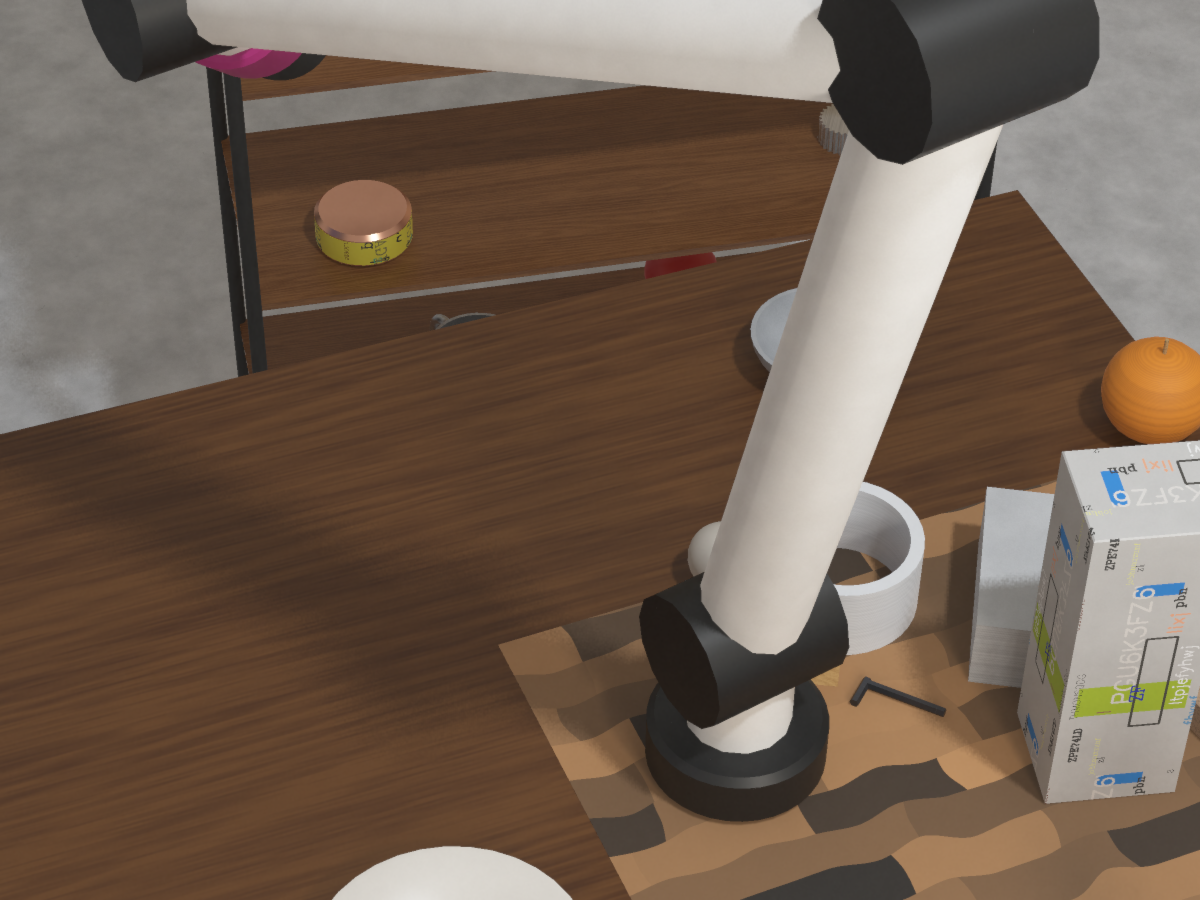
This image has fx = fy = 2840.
camera proximity the spot at 712,98 vs the hex key at pixel 894,695: The hex key at pixel 894,695.
nearer the camera, the spot at 447,72 or the box at pixel 1116,624: The box at pixel 1116,624.
spatial distance the hex key at pixel 894,695 to the box at pixel 1116,624: 0.2 m.
the spot at 1187,631 distance from lens: 1.4 m.
the spot at 1030,127 or the spot at 482,894 farther away: The spot at 1030,127.
the spot at 482,894 to the spot at 712,98 straight line: 1.3 m.
the spot at 1030,127 distance from the spot at 694,587: 2.0 m.
